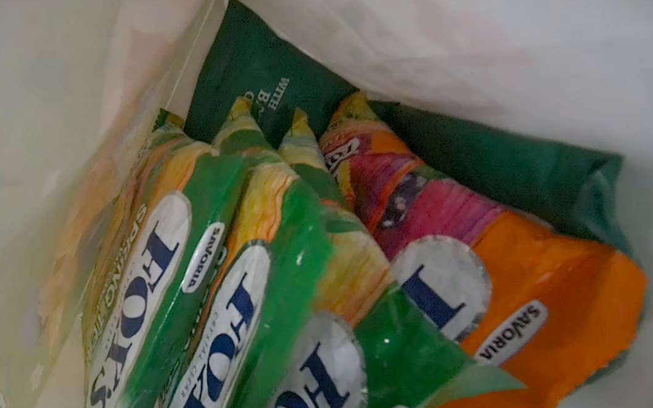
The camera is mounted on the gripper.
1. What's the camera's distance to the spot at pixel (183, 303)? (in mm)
around 144 mm
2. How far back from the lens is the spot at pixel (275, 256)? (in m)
around 0.137 m
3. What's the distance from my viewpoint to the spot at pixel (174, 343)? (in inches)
around 5.7 in
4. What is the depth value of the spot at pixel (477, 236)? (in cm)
around 17.3 cm
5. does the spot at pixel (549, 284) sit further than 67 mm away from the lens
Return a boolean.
true
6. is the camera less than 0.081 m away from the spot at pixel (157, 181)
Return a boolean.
false
